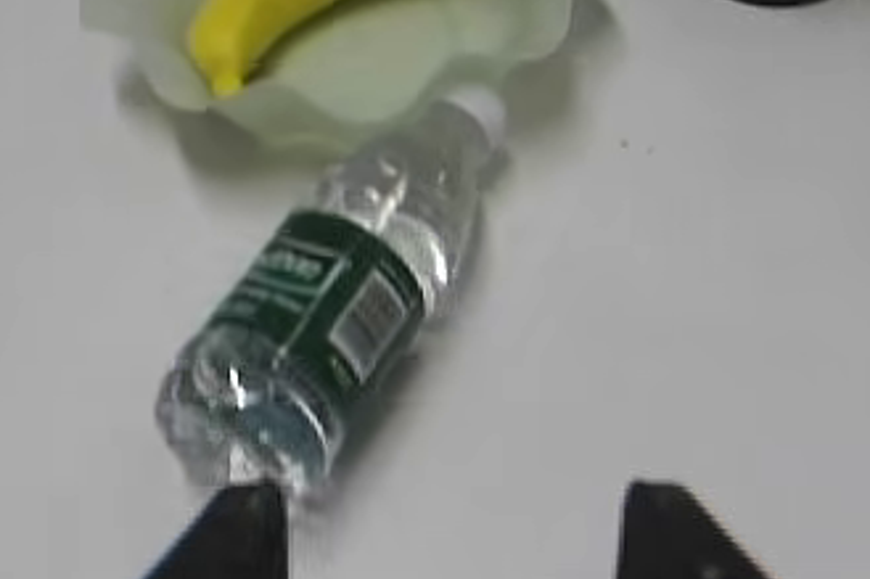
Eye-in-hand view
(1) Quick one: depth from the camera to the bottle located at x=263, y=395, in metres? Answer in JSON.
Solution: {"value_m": 0.379}
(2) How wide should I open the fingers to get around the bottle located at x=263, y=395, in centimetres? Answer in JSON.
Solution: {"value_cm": 5.5}
